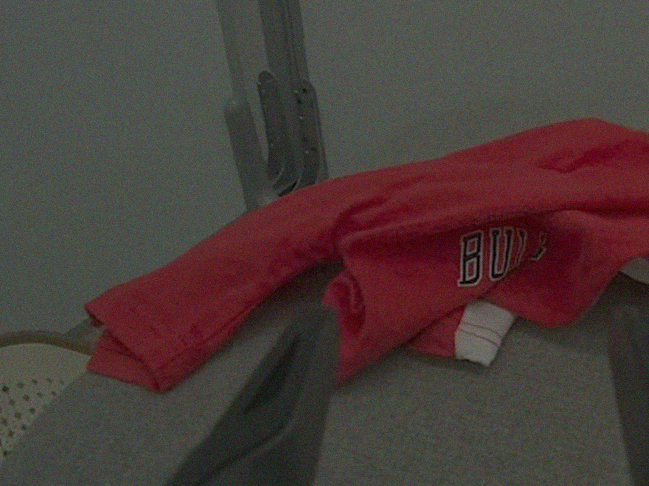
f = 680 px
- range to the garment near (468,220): 27.2 centimetres
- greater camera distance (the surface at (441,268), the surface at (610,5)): the surface at (610,5)
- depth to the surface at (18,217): 75.5 centimetres
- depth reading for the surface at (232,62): 95.5 centimetres
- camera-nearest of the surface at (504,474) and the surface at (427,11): the surface at (504,474)
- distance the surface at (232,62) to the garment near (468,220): 74.2 centimetres
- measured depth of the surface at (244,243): 32.4 centimetres
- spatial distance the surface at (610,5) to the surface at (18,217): 69.5 centimetres
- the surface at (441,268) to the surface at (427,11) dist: 69.9 centimetres
